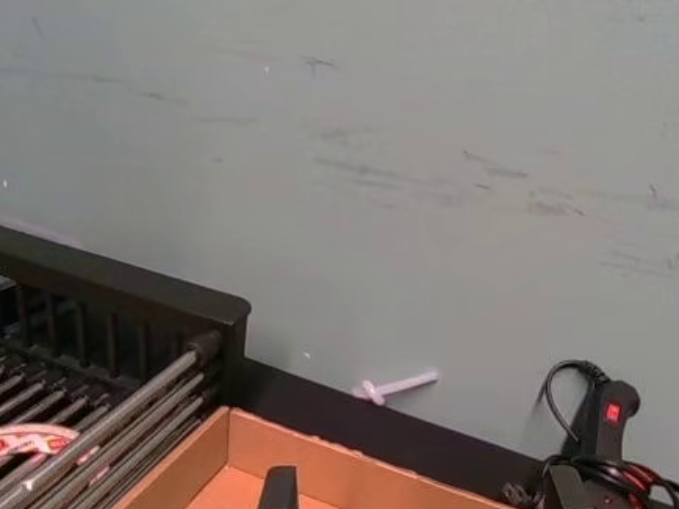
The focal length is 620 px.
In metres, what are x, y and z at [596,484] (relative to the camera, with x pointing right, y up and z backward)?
(0.138, -0.123, -0.310)

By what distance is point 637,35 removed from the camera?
31.3cm

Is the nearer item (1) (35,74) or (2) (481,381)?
(2) (481,381)

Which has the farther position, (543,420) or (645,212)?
(543,420)

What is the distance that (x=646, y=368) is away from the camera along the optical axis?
355mm

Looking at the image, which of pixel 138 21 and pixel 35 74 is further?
pixel 35 74

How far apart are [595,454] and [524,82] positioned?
0.211 metres

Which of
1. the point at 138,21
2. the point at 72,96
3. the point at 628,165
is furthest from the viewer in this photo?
the point at 72,96

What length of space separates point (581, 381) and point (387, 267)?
0.147 metres

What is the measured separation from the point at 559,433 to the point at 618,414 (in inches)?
2.55

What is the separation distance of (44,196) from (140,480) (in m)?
0.320

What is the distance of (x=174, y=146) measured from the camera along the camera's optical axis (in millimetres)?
465

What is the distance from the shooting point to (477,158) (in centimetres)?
36.7

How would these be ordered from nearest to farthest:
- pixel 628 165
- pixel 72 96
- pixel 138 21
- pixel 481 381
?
pixel 628 165, pixel 481 381, pixel 138 21, pixel 72 96

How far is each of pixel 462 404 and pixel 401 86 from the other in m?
0.216

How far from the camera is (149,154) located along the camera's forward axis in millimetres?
477

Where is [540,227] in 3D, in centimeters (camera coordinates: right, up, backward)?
(12.1, 1.6, -36.2)

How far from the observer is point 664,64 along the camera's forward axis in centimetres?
31.1

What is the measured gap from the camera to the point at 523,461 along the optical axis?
391 millimetres

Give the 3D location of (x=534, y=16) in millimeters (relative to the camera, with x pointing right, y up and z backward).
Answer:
(106, 129, -333)

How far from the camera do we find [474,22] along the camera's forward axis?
13.69 inches

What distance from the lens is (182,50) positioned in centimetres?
43.8

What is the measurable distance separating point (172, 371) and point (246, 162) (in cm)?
17.8
